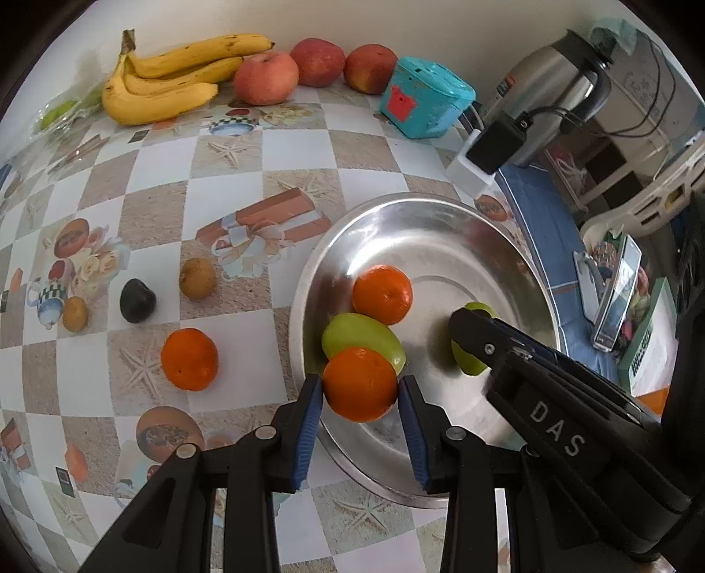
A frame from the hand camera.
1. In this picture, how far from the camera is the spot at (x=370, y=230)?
18.7 cm
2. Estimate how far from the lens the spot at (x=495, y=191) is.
28.4 cm
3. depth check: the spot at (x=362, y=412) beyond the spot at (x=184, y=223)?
no
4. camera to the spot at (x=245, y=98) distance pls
20.4 cm
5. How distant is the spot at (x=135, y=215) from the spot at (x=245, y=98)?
16.8 cm
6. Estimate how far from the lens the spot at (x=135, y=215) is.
15.7 cm
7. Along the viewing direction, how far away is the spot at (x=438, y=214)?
20.6 cm
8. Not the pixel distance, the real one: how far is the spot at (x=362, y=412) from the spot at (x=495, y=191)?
30.8 cm
